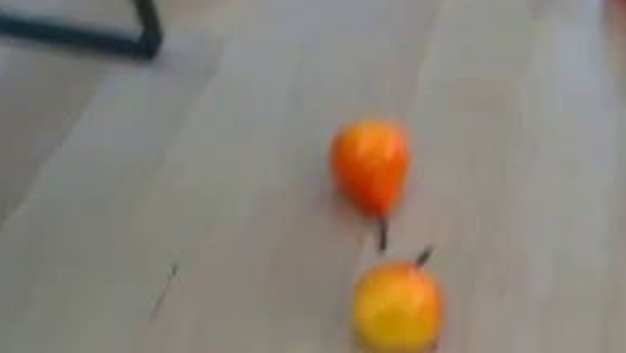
- the point at (218,308) camera distance: 26 cm
- depth of the point at (364,248): 27 cm
- distant one of the point at (560,65), the point at (592,287): the point at (560,65)
- the point at (295,283) z-depth: 26 cm
